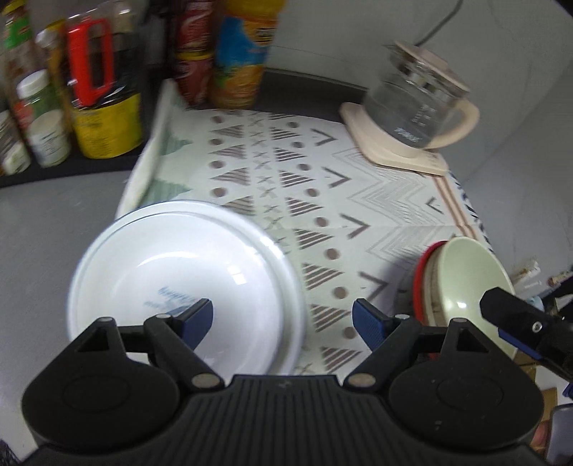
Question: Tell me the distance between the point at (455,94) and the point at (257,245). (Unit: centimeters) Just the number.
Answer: 37.6

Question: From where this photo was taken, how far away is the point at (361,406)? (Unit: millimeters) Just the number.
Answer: 49

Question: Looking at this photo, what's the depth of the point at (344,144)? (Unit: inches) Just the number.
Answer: 16.3

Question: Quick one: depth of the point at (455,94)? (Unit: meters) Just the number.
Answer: 0.304

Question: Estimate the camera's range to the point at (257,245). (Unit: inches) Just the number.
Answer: 9.5

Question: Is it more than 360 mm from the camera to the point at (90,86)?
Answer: no

